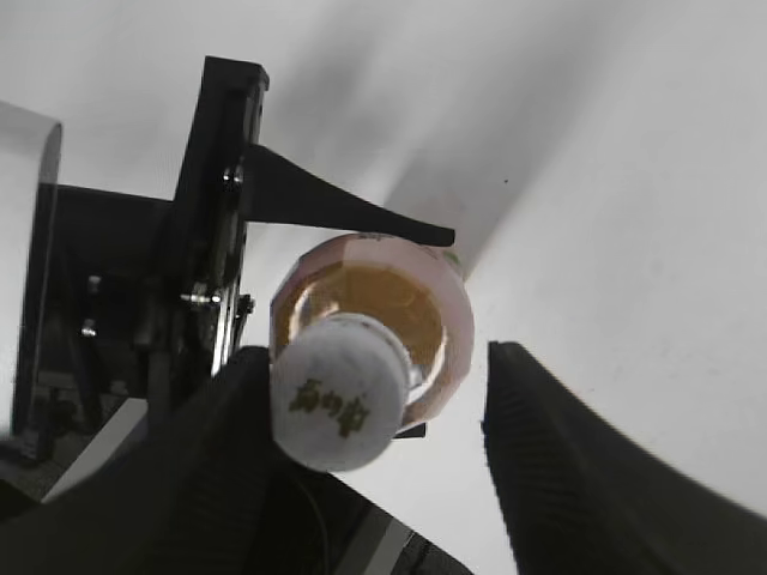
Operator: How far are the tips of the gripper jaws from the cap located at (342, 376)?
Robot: 1.0 centimetres
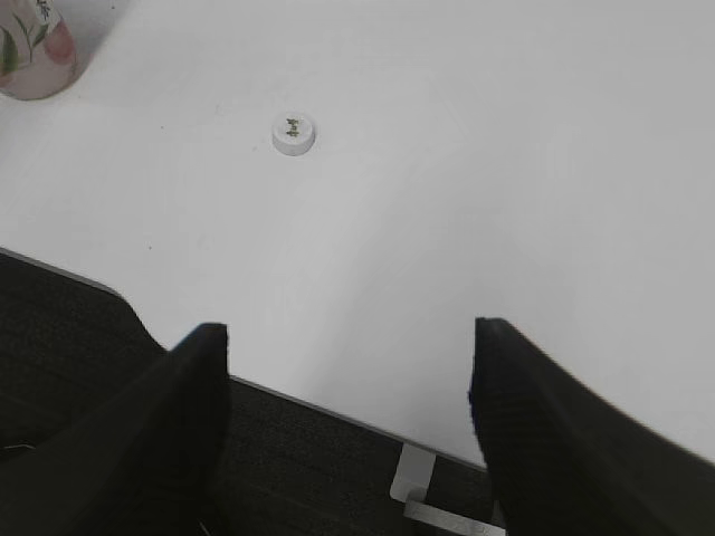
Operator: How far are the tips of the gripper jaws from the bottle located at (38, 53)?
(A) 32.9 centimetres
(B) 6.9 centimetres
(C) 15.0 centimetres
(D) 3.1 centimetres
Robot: (A) 32.9 centimetres
